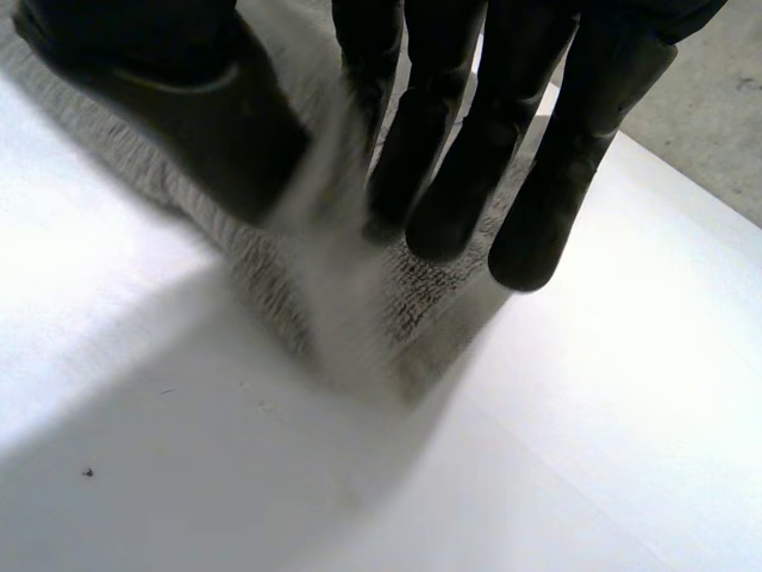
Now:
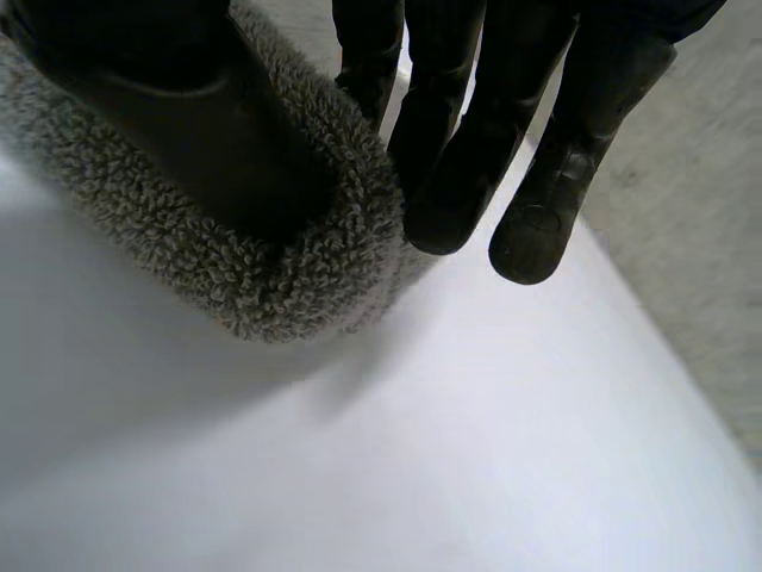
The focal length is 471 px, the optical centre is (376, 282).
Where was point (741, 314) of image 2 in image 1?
[732, 102]
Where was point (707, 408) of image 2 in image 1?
[729, 210]
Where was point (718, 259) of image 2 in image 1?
[689, 55]
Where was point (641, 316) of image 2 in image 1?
[628, 145]
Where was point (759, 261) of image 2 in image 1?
[732, 39]
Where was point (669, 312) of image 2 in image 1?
[659, 132]
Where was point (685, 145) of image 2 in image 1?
out of view
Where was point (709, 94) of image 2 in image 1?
out of view
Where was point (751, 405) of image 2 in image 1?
out of view
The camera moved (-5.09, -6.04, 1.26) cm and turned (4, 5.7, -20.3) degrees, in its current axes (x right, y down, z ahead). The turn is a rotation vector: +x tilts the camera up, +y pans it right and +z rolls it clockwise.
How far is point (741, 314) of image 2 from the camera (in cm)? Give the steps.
Match in image 1: (732, 102)
Lens distortion: small
Without the rotation = (732, 102) rotated by (-4, -5.7, 20.3) degrees = (690, 264)
Disparity in x = 690 - 741 = -51 px
Pixels from centre = 690 - 376 = 314 px
Depth = (focal length × move right - pixels from centre × move ahead) / disparity = (471 × (-5.09) - 314 × 1.26) / (-51) = (-2397.39 - 395.64) / (-51) = -2793.03 / (-51) = 54.8 cm
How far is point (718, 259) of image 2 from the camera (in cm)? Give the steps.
Match in image 1: (689, 55)
Lens distortion: small
Without the rotation = (689, 55) rotated by (-4, -5.7, 20.3) degrees = (668, 209)
Disparity in x = 668 - 718 = -50 px
Pixels from centre = 668 - 376 = 292 px
Depth = (focal length × move right - pixels from centre × move ahead) / disparity = (471 × (-5.09) - 292 × 1.26) / (-50) = (-2397.39 - 367.92) / (-50) = -2765.31 / (-50) = 55.3 cm
